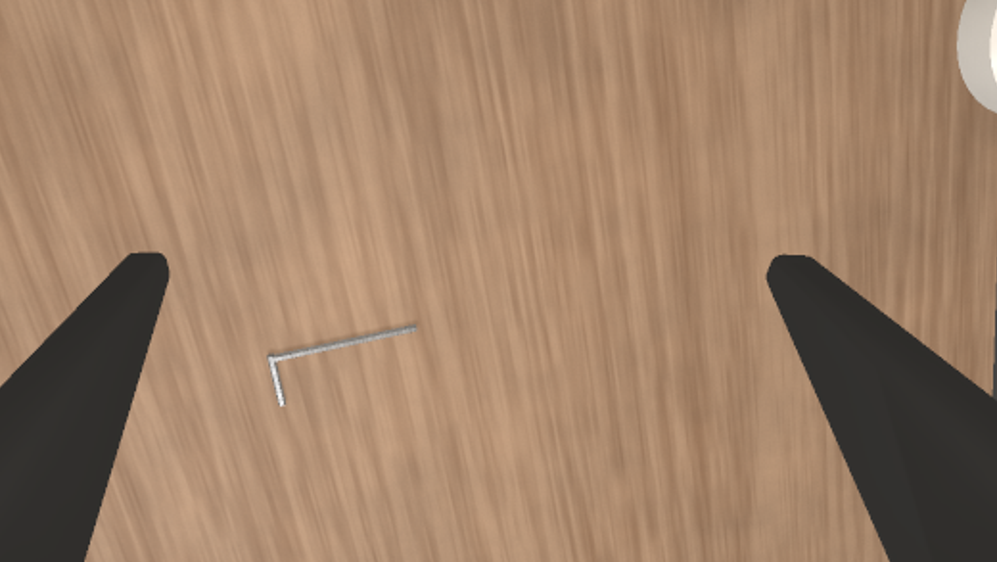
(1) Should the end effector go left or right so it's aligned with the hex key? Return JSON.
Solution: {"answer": "left"}
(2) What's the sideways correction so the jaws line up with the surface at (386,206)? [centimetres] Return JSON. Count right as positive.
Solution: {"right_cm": -2}
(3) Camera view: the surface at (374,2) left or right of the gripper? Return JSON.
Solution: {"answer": "left"}
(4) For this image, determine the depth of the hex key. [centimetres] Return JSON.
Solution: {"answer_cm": 33}
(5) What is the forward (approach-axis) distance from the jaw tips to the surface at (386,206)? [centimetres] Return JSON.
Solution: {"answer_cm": 17}
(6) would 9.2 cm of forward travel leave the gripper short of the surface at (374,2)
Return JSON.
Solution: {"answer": true}
